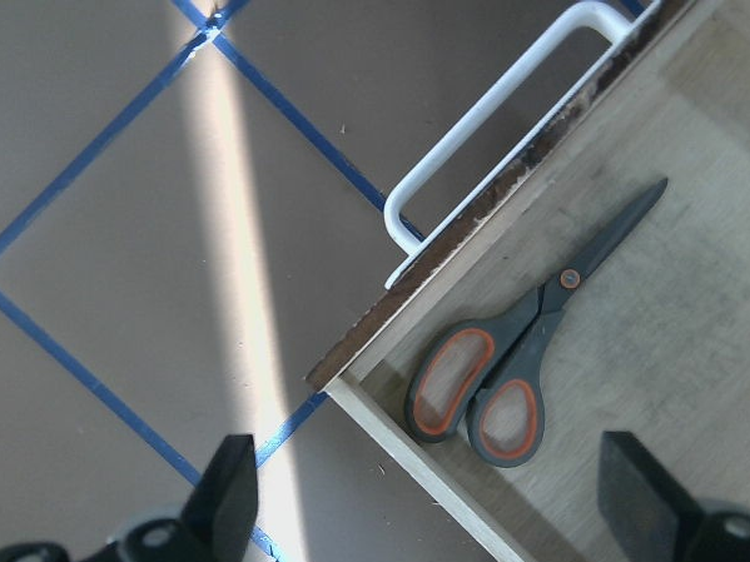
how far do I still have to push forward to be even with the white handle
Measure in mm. approximately 155 millimetres
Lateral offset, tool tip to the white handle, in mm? right: 31 millimetres
